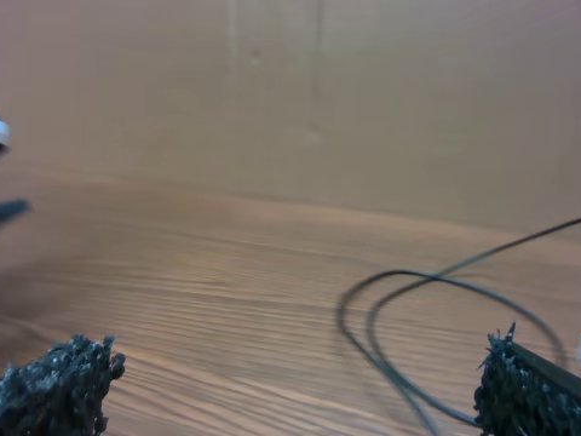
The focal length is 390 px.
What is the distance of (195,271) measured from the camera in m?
0.47

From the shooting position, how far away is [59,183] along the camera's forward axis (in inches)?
28.52

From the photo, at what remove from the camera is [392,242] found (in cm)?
53.5

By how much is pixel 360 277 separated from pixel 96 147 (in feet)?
1.88

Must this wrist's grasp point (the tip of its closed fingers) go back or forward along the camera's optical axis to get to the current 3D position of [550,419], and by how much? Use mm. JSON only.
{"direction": "back", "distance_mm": 23}

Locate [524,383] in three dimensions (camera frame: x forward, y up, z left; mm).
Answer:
(79, -34, -48)

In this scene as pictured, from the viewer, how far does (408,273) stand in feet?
1.54

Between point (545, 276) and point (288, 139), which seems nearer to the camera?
point (545, 276)

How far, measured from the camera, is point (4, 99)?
773 mm

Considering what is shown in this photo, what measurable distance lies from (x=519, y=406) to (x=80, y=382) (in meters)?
0.09

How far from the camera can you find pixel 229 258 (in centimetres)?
49.4

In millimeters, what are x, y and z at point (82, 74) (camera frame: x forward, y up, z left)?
(699, 255, 369)

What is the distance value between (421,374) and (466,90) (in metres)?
0.39

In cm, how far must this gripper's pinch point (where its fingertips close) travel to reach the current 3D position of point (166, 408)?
24.9

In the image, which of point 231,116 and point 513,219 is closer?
point 513,219

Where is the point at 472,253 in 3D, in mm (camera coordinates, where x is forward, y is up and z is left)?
(510, -47, -240)

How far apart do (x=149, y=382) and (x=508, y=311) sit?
356mm

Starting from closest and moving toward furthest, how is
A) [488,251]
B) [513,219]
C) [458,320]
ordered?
[458,320]
[488,251]
[513,219]

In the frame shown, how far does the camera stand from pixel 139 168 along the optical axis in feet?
2.41

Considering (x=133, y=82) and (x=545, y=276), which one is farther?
(x=133, y=82)

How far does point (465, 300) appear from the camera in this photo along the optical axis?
421 mm

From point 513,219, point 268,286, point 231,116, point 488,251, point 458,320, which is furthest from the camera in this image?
point 231,116

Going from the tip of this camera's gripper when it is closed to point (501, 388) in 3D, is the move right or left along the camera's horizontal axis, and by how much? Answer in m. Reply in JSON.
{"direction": "right", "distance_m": 0.046}

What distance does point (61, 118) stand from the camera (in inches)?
29.43

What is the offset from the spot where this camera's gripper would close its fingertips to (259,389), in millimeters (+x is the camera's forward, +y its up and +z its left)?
(220, -103, 27)

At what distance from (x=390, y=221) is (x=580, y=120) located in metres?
0.28

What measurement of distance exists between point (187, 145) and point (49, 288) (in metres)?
0.34
